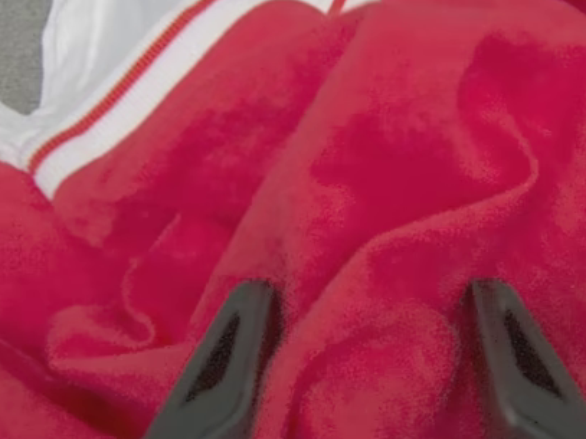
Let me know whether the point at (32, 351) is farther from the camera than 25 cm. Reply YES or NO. NO
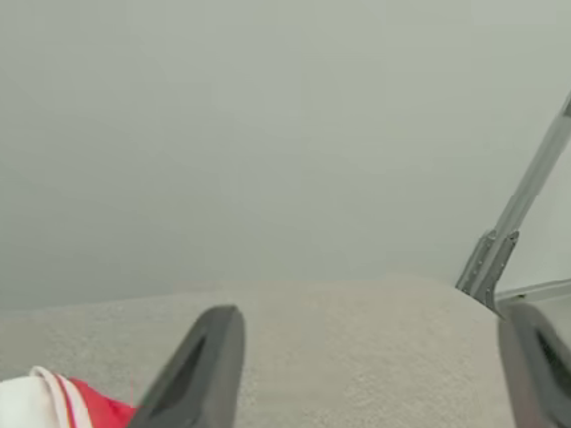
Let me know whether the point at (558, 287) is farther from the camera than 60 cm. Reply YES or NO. YES
